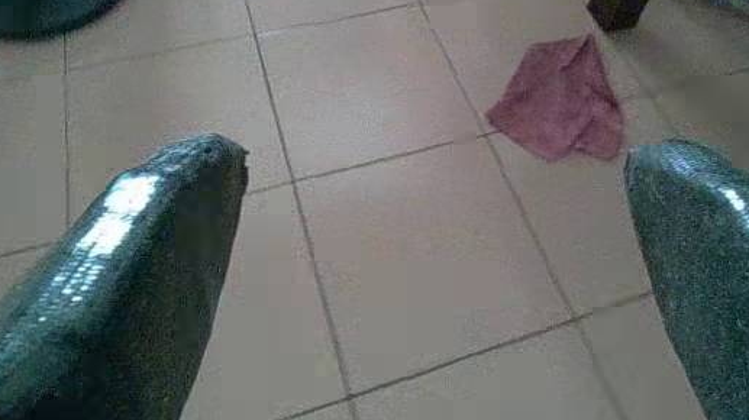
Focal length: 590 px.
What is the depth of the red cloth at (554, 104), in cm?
96.3
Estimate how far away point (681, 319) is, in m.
0.083
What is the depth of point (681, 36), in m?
1.015
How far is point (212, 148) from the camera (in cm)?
8.6
